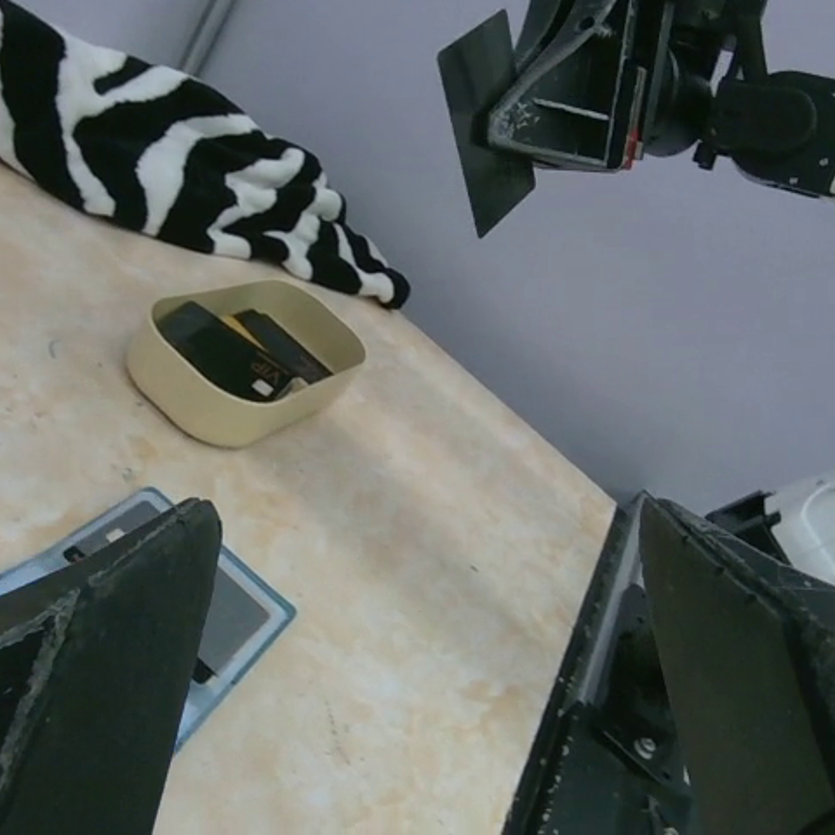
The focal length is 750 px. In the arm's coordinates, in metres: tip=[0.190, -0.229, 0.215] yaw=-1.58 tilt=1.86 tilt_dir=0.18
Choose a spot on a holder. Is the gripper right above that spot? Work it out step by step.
Holder: pixel (240, 613)
Where the gripper would land: below the picture
Gap right in the picture ~ 0.015 m
Gap up in the picture ~ 0.141 m
Picture right, in the arm's axes = (cos(yaw), sin(yaw)) = (cos(-1.58), sin(-1.58)) = (-0.009, -1.000)
Picture up, in the arm's axes = (-sin(yaw), cos(yaw)) = (1.000, -0.009)
Move = gap right * picture right + gap up * picture up = 0.015 * (-0.009, -1.000) + 0.141 * (1.000, -0.009) = (0.141, -0.016) m
New position = tip + move = (0.190, -0.229) + (0.141, -0.016) = (0.331, -0.245) m
Distance to move = sqrt(0.141**2 + (-0.016)**2) = 0.142 m
Lined up (within 0.02 m)? 0.142 >= 0.02, so no
